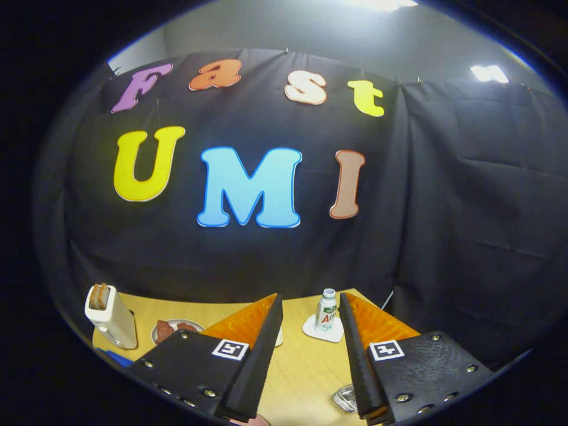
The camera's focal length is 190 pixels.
What depth would a depth sensor at the camera report for the white coaster seen at [319, 332], in millimeters? Answer: 501 mm.
As seen in the photo, which lies farther from the camera: the spot at pixel [409, 306] or the small plate seen at [173, 325]? Answer: The spot at pixel [409, 306].
how far away is the small bottle seen at [326, 310] from the camera in this shot
(in millimeters) Answer: 485 mm.
What distance is the spot at pixel [251, 312] from the camera at, in millimeters? Answer: 111 mm.
what depth is the spot at pixel [257, 119] at
(in millimeters) Answer: 606 mm.
Estimate depth: the spot at pixel [223, 112]. (in millimeters) Answer: 573 mm.
Looking at this photo, what's the depth of the spot at pixel [365, 92], in millimeters? Answer: 690 mm.
the depth at the spot at pixel [325, 306], in millimeters? Answer: 484 mm.
